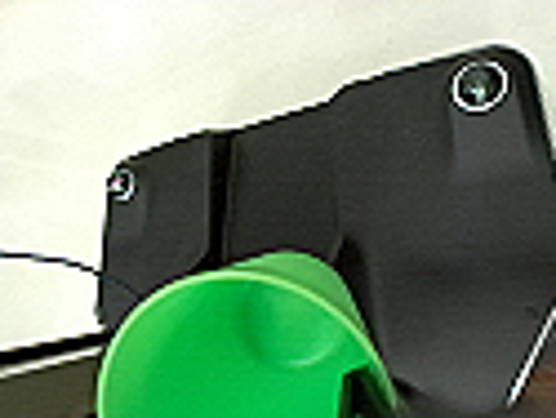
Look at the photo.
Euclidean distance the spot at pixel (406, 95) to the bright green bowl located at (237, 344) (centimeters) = 36.5
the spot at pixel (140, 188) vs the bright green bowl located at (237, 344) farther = spot at pixel (140, 188)
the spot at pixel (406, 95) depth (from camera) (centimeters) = 44.4
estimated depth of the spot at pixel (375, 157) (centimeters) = 44.9
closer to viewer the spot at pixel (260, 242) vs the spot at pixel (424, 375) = spot at pixel (424, 375)
